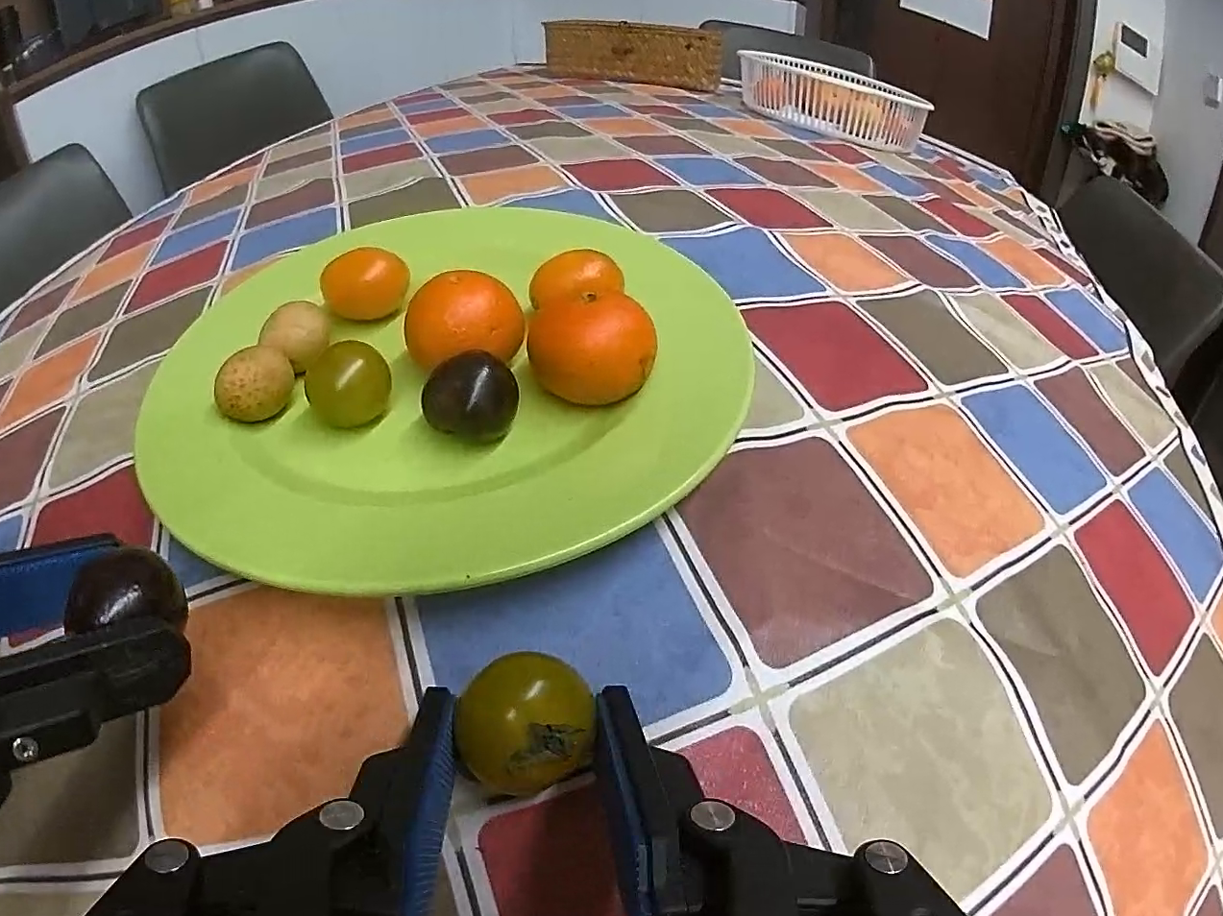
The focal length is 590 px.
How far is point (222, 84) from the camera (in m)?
0.721
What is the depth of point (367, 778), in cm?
9.0
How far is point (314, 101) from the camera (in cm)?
86.7
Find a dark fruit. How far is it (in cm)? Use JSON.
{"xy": [470, 396], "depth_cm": 16.2}
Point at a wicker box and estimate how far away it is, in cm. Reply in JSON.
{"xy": [582, 49], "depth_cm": 62.7}
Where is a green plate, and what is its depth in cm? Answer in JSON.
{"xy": [288, 500], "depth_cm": 15.6}
